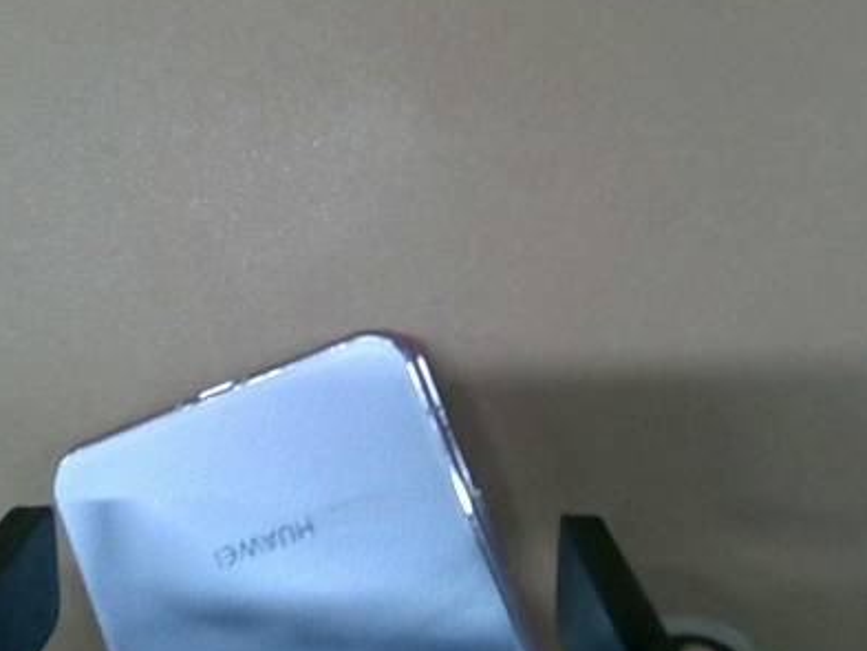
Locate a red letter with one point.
not in this picture

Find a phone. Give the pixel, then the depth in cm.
303,539, 15.5 centimeters

